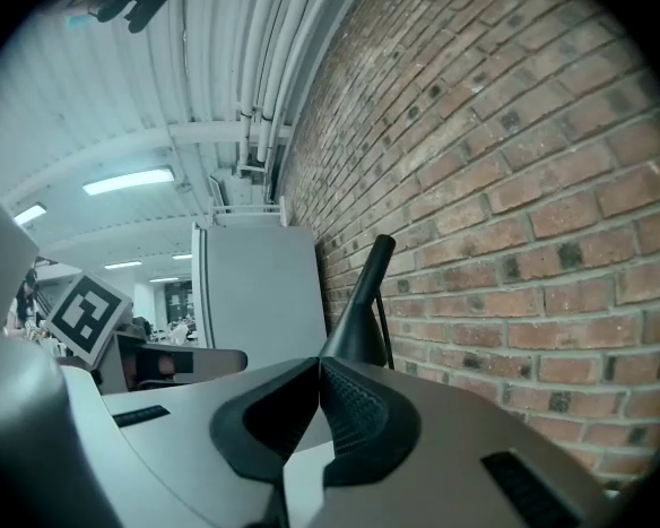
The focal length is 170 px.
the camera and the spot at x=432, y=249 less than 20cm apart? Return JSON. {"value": false}
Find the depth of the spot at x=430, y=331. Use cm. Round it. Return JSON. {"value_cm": 36}
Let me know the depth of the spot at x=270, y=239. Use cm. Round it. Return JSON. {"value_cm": 73}
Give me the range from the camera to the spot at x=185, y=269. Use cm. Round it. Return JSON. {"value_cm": 323}
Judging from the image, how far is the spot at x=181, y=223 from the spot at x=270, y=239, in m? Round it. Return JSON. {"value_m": 3.12}
